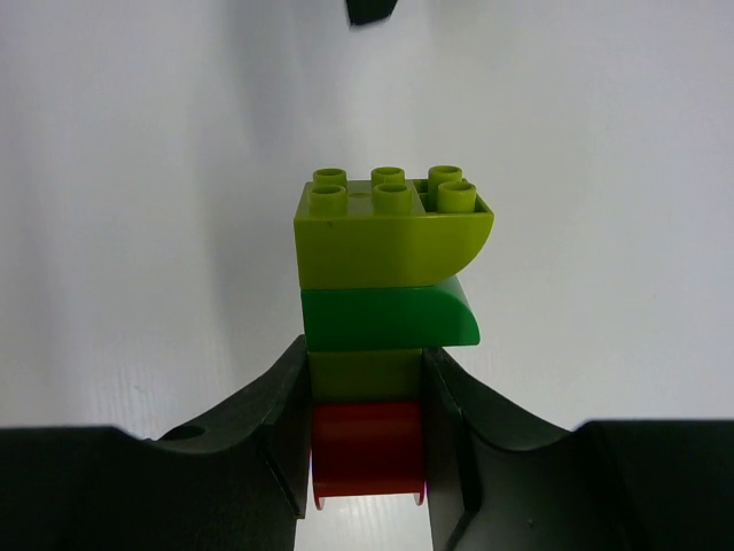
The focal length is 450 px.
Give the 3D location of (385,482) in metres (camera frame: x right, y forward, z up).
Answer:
(0.003, 0.125, -0.056)

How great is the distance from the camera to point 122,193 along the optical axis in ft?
0.947

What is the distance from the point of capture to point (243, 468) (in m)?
0.062

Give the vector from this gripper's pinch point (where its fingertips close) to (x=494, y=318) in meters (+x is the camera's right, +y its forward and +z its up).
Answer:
(0.088, 0.173, -0.005)

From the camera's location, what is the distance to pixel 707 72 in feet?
1.145

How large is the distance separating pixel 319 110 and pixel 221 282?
133mm

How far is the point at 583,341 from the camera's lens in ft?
1.084

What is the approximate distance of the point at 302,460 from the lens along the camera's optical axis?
109 mm

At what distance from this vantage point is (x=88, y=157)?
28.6cm

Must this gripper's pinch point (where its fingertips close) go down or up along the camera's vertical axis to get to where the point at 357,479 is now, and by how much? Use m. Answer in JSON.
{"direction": "down", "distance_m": 0.033}

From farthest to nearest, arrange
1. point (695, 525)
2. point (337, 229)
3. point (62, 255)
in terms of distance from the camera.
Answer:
point (62, 255)
point (337, 229)
point (695, 525)

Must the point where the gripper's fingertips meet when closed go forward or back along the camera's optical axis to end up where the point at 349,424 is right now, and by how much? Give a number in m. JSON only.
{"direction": "back", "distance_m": 0.025}

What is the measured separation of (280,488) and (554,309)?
0.934ft

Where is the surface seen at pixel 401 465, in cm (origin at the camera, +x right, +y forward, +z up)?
(0.7, 12.4, -5.1)

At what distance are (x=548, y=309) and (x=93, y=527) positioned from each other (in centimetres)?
32.8

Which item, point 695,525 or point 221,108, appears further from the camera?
point 221,108

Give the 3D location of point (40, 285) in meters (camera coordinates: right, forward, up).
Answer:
(-0.211, 0.281, -0.003)

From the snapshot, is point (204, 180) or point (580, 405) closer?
point (204, 180)

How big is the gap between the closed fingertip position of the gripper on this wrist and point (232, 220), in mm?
185

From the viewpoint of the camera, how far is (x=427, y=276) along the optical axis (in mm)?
113

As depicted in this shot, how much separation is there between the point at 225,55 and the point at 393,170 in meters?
0.234

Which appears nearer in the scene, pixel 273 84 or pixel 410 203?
pixel 410 203

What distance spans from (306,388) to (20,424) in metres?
0.266

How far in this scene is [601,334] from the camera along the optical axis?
332 mm

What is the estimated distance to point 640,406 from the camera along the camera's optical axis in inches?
13.21

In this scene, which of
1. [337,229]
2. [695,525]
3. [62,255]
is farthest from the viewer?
[62,255]

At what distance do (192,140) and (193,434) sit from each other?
0.876 feet
